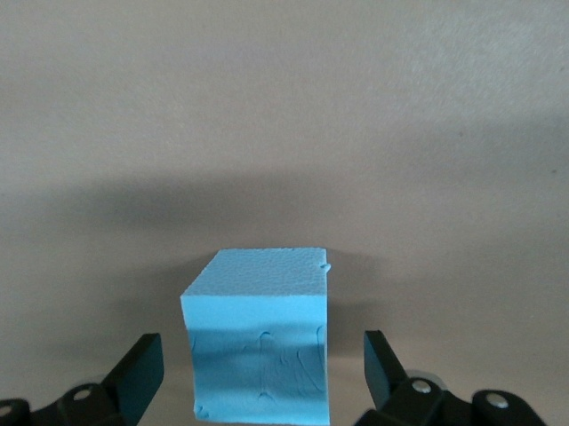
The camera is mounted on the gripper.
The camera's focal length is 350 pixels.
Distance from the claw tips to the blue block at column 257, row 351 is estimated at 3 cm.
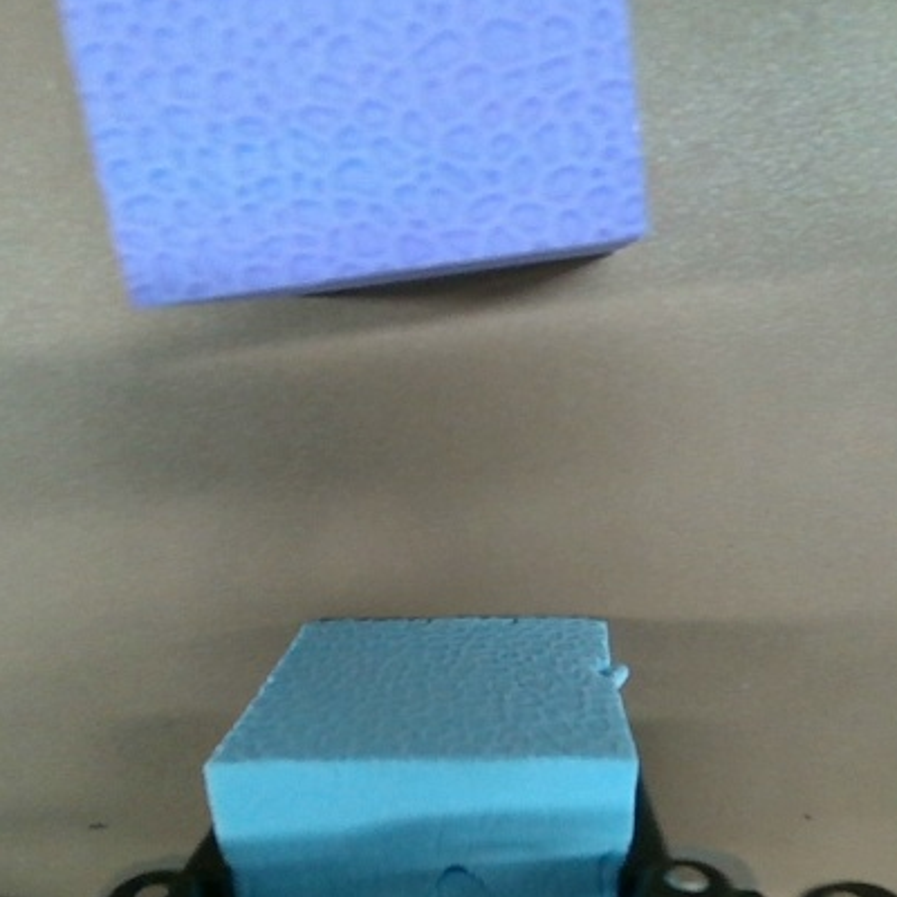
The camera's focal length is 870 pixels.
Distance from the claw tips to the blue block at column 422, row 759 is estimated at 5 cm.
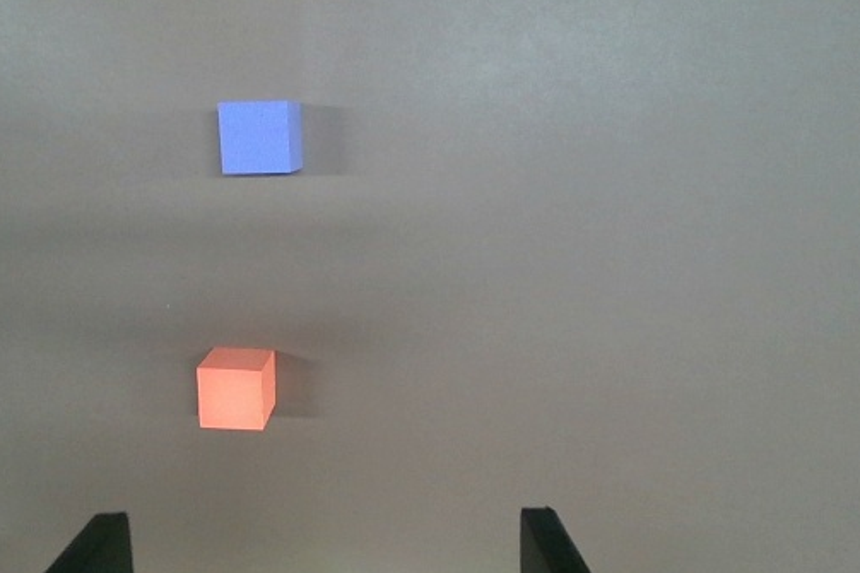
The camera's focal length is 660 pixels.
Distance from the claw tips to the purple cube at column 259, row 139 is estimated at 44 cm.
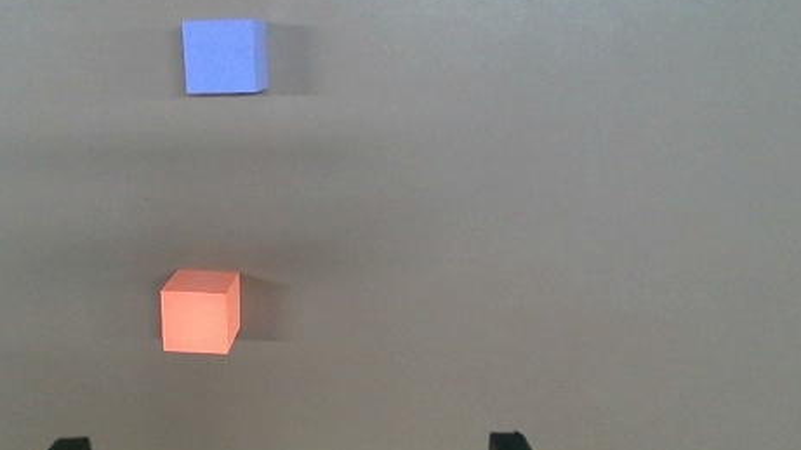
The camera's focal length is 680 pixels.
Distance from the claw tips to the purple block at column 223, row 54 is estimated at 44 cm.
